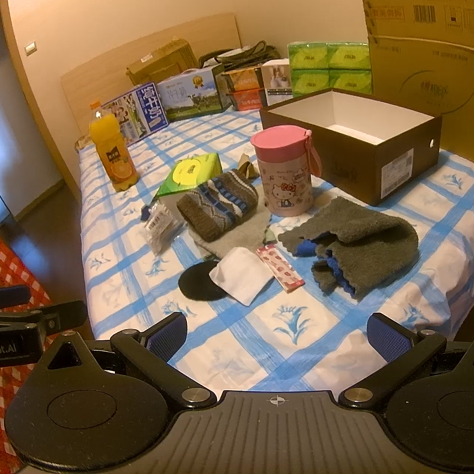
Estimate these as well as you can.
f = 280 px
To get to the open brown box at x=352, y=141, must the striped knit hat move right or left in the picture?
right
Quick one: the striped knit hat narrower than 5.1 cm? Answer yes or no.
No
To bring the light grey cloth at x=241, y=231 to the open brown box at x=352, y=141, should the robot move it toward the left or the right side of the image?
right
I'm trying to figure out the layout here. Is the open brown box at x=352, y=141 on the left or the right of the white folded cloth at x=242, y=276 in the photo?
right
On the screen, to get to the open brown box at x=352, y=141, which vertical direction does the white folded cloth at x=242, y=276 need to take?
up
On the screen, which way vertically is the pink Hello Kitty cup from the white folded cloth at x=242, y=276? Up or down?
up
